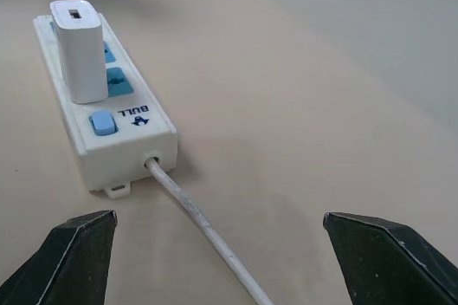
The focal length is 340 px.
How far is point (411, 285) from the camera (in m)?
0.066
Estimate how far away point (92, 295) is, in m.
0.080
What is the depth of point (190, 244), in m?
0.162
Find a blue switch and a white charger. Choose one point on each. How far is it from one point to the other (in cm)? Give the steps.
Blue switch: pixel (103, 122), depth ~ 16.6 cm
White charger: pixel (78, 23), depth ~ 15.8 cm
Gap in the image plane ~ 4.6 cm
Depth gap = 16.6 - 15.8 = 0.8 cm
Straight-line distance = sqrt(gap in the image plane**2 + depth gap**2) = sqrt(4.6**2 + 0.8**2) = 4.7 cm
